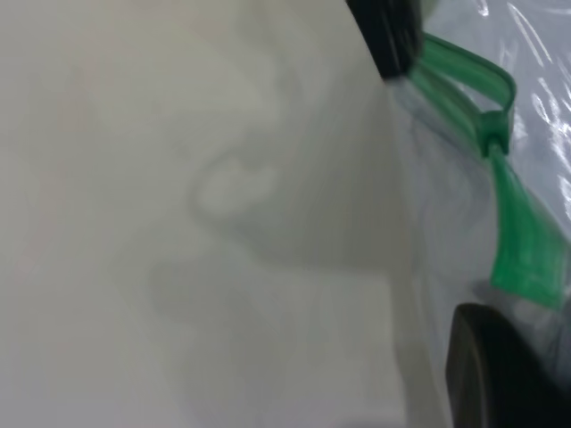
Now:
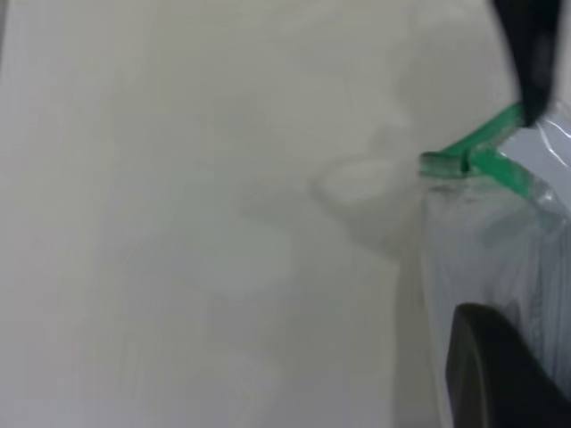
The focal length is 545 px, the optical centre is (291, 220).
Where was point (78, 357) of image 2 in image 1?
out of view
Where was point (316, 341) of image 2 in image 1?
[209, 365]
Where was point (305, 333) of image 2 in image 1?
[196, 358]
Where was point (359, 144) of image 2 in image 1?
[221, 117]
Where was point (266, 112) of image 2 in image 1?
[108, 97]
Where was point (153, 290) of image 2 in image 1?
[13, 343]
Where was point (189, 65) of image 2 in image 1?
[7, 55]
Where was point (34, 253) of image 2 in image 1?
out of view
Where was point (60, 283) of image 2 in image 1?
out of view
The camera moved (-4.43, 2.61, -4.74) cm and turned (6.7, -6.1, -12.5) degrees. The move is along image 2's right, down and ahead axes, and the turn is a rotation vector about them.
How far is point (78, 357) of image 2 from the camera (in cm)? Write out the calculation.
Match in image 1: out of view, so can't triangulate
Depth ~ 33.2 cm
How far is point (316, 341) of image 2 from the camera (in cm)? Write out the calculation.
Match in image 1: (209, 365)
Lens distortion: small
Without the rotation = (209, 365) rotated by (-6.7, 6.1, 12.5) degrees = (228, 417)
Shift in x = 228 - 316 = -88 px
Pixels from centre = 228 - 291 = -63 px
Depth = (focal length * move right - pixels from centre * move ahead) / shift = (545 * (-4.43) - (-63) * (-4.74)) / (-88) = (-2414.35 - 298.62) / (-88) = -2712.97 / (-88) = 30.8 cm
